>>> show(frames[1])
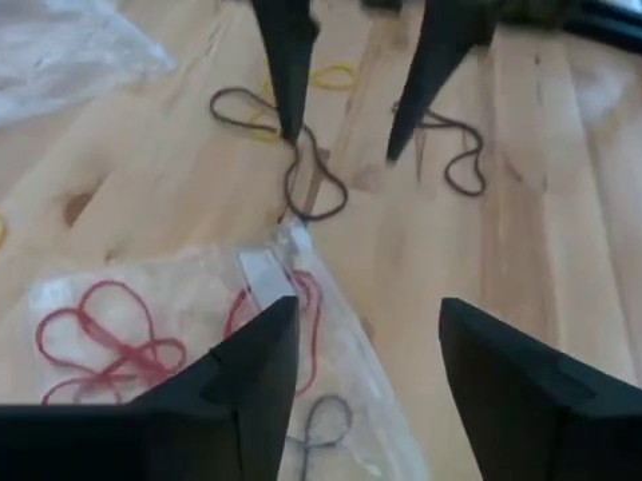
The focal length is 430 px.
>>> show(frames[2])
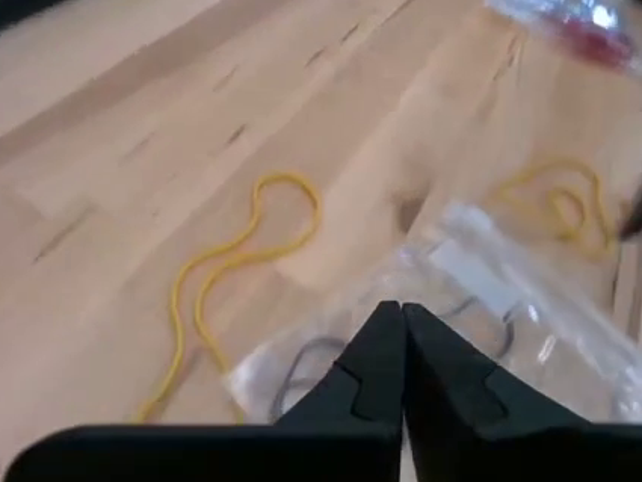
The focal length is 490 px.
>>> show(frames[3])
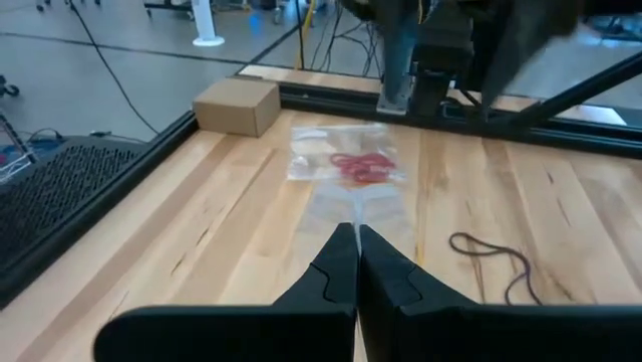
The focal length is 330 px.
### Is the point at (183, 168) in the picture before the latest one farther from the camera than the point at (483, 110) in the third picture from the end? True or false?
false

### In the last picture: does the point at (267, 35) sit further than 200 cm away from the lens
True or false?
true

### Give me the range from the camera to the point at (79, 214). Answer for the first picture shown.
26.1 cm

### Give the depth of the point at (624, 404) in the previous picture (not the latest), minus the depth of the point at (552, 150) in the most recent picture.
-29.6 cm

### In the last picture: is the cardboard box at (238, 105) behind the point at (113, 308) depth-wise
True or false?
true

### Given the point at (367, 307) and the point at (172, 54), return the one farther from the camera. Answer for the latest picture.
the point at (172, 54)

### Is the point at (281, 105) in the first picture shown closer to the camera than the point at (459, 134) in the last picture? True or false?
true

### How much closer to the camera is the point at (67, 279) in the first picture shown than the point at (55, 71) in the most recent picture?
249.0 cm

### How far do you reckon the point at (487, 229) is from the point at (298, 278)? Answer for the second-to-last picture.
11.1 cm

